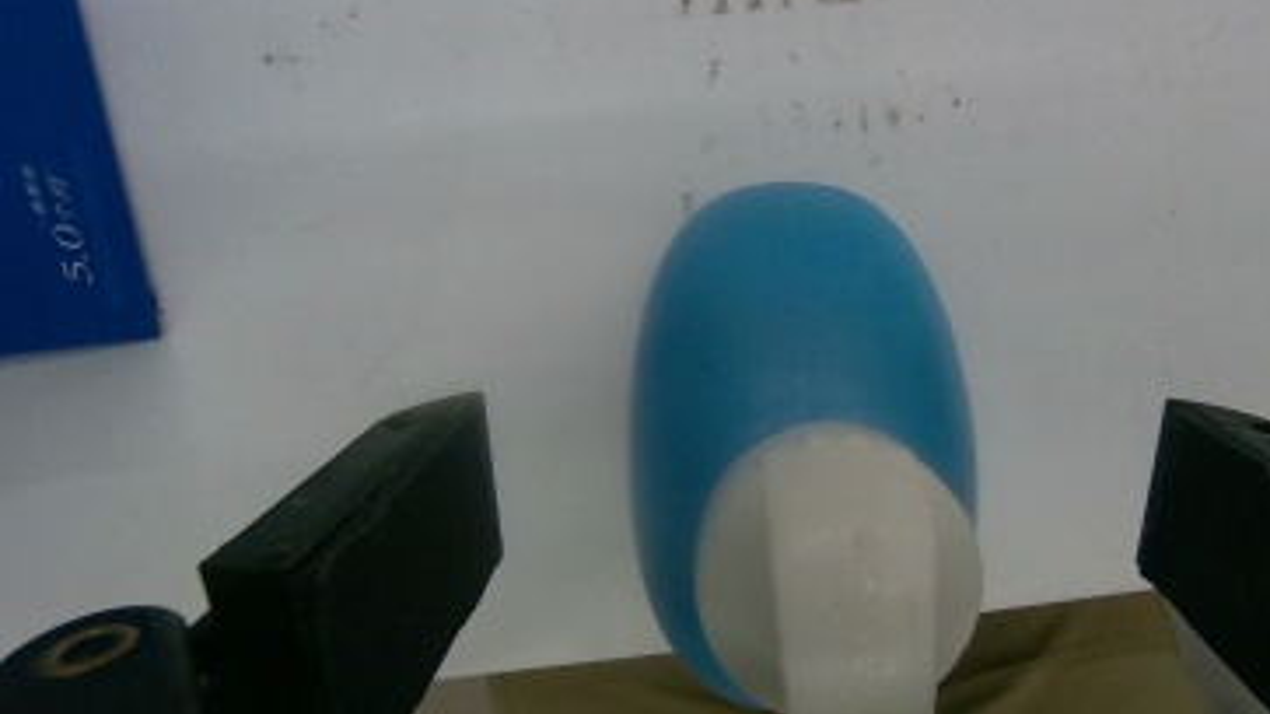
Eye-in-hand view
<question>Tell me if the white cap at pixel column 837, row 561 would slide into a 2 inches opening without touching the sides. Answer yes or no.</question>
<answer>yes</answer>
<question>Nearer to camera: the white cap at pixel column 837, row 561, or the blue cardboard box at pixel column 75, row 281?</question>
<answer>the white cap</answer>
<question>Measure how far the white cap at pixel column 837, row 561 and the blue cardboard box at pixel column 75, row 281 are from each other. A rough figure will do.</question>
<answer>roughly 10 inches</answer>
